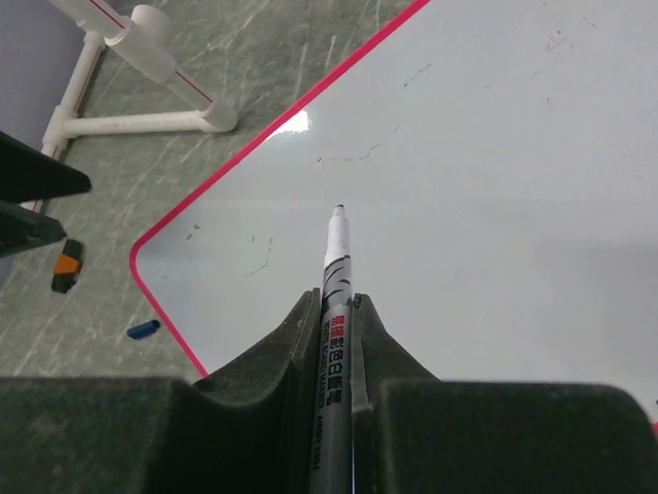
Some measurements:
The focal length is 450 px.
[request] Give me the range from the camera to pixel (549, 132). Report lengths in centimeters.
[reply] 25.0 cm
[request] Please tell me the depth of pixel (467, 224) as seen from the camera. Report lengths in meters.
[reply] 0.276 m
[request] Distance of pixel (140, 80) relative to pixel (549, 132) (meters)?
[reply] 0.665 m
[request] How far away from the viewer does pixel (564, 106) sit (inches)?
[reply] 9.6 in
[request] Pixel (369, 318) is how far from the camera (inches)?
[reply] 4.5 in
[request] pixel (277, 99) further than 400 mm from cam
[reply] yep
